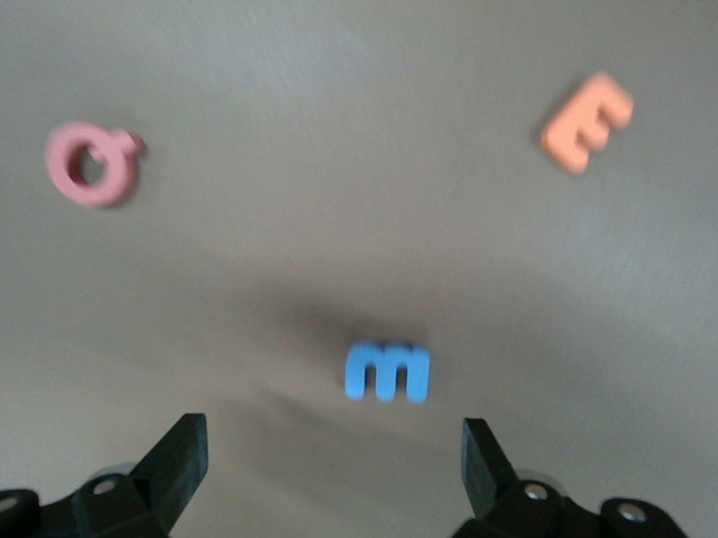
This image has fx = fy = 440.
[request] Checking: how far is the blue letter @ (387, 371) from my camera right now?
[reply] The distance between the lens and the blue letter @ (387, 371) is 19.3 centimeters.
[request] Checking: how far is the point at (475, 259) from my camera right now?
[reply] The distance between the lens and the point at (475, 259) is 19.1 centimeters.
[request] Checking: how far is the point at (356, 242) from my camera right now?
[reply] The distance between the lens and the point at (356, 242) is 19.0 centimeters.
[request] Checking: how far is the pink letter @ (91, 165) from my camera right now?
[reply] The distance between the lens and the pink letter @ (91, 165) is 18.2 centimeters.
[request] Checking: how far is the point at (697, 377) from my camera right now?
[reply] The distance between the lens and the point at (697, 377) is 20.0 centimeters.
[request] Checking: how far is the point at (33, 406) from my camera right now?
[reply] The distance between the lens and the point at (33, 406) is 20.8 centimeters.
